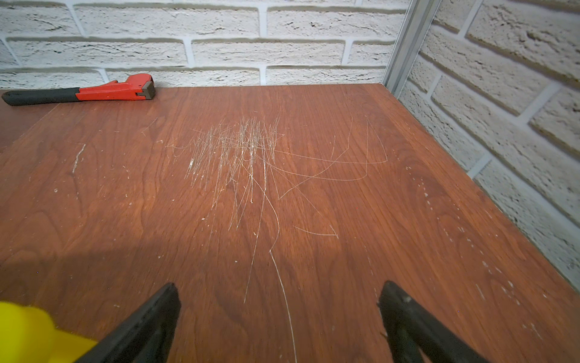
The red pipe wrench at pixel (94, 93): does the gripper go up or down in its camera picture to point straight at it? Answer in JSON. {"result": "up"}
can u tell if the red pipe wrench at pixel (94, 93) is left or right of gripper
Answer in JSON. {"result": "left"}
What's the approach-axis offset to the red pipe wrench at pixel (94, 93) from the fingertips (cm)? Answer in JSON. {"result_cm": 30.0}
